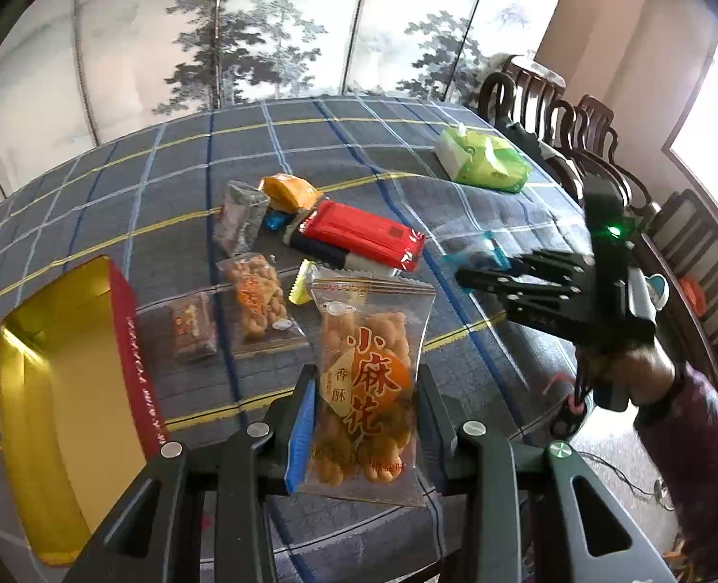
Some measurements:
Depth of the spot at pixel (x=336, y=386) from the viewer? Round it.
10 cm.
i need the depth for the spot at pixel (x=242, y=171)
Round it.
35 cm.
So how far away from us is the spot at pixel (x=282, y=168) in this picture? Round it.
36 cm.
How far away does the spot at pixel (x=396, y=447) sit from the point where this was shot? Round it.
9 cm.
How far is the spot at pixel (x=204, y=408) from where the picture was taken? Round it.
19 cm.
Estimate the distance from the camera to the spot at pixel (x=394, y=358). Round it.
10 cm.
